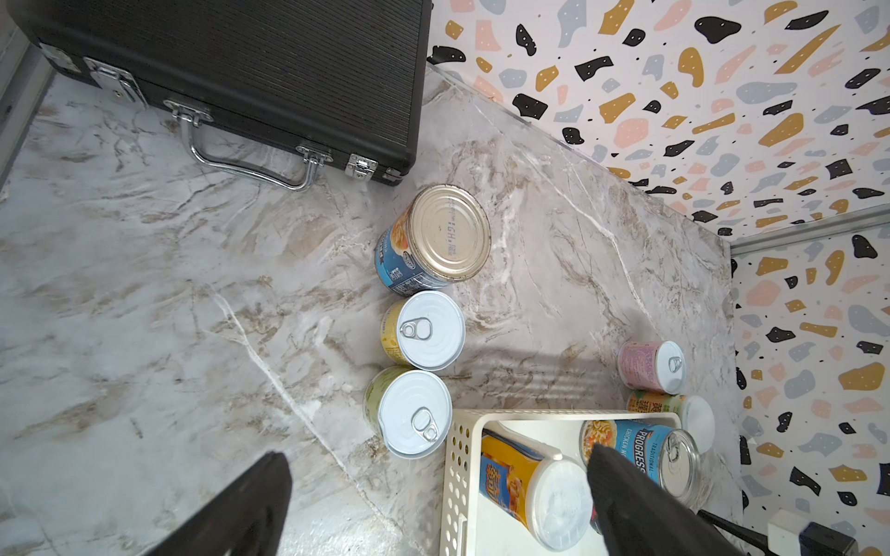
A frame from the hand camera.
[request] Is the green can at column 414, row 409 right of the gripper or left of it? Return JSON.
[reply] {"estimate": "left"}
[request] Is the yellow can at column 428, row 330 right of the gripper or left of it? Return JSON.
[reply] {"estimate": "left"}
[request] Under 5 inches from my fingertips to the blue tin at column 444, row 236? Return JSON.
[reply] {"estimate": false}
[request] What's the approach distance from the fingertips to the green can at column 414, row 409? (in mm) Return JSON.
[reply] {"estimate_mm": 152}
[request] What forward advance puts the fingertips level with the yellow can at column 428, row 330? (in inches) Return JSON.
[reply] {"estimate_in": 7.8}
